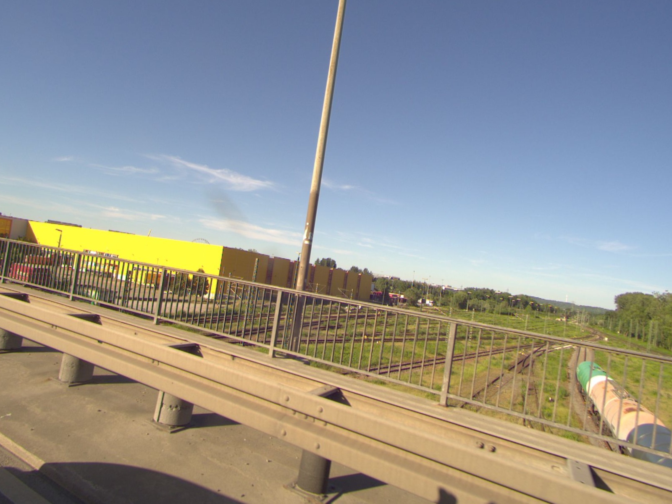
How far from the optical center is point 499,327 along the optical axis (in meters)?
4.62

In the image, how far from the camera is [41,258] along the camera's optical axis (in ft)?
29.0

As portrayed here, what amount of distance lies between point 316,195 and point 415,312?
2323 millimetres

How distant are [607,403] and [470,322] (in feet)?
124

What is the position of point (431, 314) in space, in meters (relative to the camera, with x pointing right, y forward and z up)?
(1.14, 4.98, -0.72)

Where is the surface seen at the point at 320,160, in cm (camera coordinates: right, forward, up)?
(-24, 631, 133)

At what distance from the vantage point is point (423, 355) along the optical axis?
66.1m

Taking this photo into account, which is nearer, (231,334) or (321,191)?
(321,191)

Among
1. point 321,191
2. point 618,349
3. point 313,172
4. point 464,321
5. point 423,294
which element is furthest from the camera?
point 423,294

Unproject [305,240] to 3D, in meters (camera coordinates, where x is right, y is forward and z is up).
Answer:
(-0.46, 6.22, 0.17)

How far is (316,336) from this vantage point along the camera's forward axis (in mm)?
70828

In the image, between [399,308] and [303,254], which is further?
[303,254]

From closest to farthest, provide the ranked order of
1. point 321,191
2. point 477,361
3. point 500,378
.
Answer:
point 321,191, point 500,378, point 477,361

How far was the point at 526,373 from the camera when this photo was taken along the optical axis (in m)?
66.3

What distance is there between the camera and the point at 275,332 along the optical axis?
63.6 metres

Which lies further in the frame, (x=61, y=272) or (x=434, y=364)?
(x=434, y=364)

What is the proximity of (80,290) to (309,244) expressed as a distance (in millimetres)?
5173

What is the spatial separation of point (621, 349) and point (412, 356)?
62.4m

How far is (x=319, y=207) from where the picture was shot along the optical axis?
6.00 metres

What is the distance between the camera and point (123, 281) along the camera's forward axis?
7706mm

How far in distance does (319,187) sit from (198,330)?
55.0m

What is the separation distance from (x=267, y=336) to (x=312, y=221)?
57.4 metres

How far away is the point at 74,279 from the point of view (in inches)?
321
